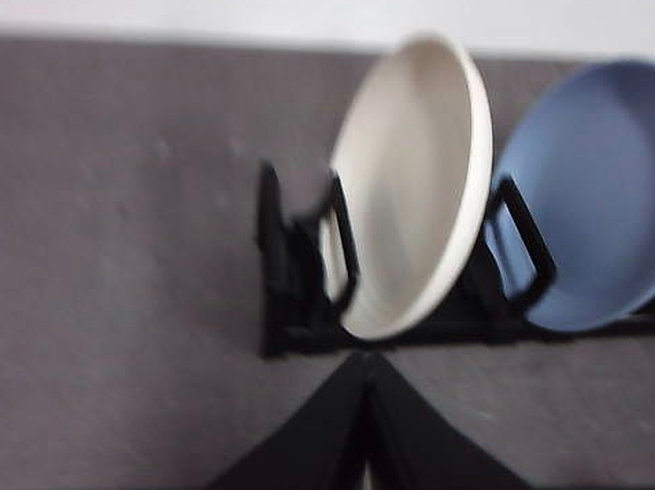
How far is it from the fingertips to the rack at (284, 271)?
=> About 12.0 in.
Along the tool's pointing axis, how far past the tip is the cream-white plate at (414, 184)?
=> About 12.2 in.
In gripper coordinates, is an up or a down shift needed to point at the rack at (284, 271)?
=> Down.
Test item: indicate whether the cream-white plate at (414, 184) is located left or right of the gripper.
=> Right.
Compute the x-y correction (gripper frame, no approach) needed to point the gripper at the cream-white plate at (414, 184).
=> Right 1.3 in, down 1.5 in.
